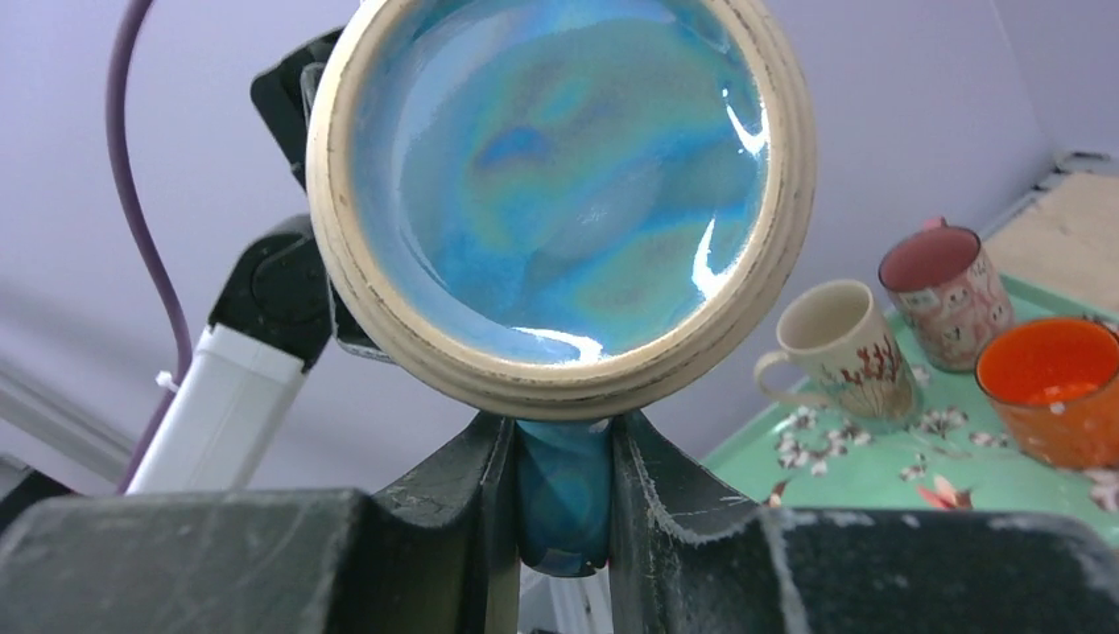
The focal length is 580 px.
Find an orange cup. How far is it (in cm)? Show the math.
Pixel: (1047, 369)
Edge pixels: (1047, 318), (1047, 462)
Size in pixels = 462 - 318 = 144 px
Physical size ≈ 11.1 cm
Distance = focal length * physical size / size in pixels = 580 * 11.1 / 144 = 44.7 cm
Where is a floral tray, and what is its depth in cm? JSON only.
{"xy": [802, 458], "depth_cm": 61.2}
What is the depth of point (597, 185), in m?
0.09
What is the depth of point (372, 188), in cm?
9.1
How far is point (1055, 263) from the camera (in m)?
0.57
